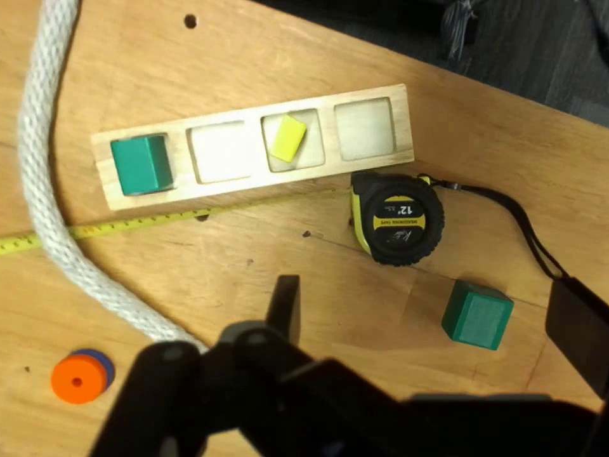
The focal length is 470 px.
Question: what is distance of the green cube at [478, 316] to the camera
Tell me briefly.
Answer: It's 12.6 in away.

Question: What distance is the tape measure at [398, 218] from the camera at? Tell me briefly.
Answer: About 11.8 in.

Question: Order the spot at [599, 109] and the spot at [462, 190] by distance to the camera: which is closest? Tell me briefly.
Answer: The spot at [462, 190] is in front.

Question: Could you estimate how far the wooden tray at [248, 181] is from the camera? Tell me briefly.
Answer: It's roughly 12.7 in from the lens.

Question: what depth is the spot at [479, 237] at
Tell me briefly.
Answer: That's 13.3 in.

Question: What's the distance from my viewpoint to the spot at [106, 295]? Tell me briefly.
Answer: Estimated at 13.0 in.

